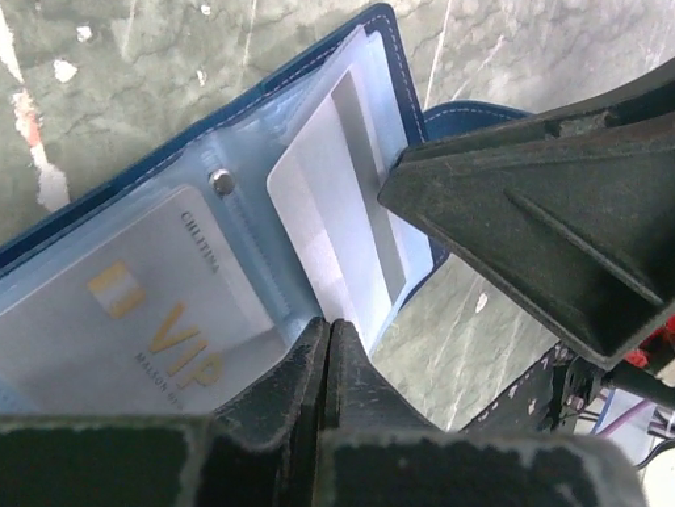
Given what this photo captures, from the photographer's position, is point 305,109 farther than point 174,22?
Yes

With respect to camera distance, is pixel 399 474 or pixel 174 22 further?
pixel 174 22

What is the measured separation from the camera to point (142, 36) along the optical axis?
11.5cm

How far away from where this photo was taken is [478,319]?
0.255 m

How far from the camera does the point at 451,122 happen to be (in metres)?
0.196

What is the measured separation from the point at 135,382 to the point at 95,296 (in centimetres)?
2.4

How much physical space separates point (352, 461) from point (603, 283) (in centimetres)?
12.7

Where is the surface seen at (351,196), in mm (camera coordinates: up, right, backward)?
(17, 4, -155)

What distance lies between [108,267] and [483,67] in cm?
16.1

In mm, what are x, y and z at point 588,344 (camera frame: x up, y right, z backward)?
(-25, 68, -136)

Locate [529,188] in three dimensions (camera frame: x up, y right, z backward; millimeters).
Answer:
(17, 51, -135)

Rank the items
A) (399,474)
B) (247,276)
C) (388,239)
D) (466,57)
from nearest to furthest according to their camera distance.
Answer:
1. (399,474)
2. (247,276)
3. (388,239)
4. (466,57)

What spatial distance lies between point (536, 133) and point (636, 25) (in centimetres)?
21.0

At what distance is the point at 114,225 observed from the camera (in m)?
0.114

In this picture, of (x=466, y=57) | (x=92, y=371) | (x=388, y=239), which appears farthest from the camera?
(x=466, y=57)

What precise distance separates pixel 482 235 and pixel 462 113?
74 mm

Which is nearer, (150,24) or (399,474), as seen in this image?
(399,474)

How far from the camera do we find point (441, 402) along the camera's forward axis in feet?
0.824

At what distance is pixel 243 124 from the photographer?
133 millimetres

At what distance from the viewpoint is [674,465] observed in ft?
2.863

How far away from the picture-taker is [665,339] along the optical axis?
0.445 feet

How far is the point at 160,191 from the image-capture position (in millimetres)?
121

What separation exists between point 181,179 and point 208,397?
5.9 centimetres
